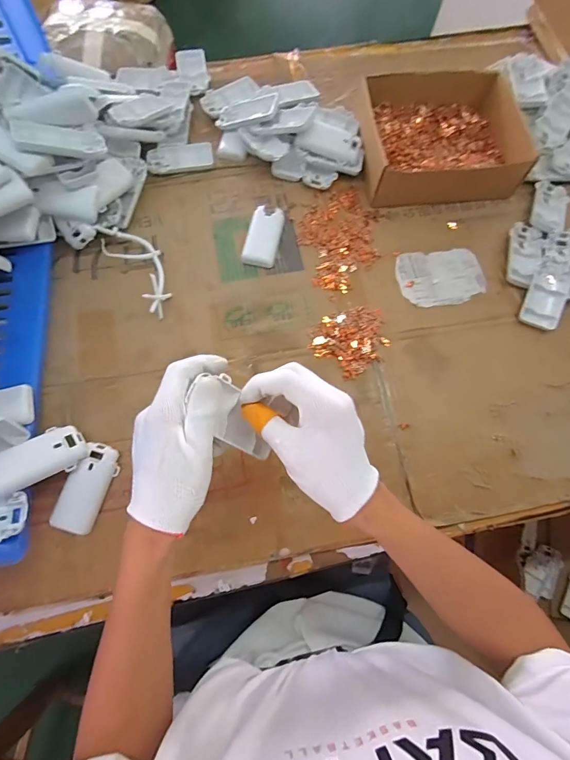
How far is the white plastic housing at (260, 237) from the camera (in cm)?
55.1
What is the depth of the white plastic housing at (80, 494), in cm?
44.8
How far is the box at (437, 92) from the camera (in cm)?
58.4
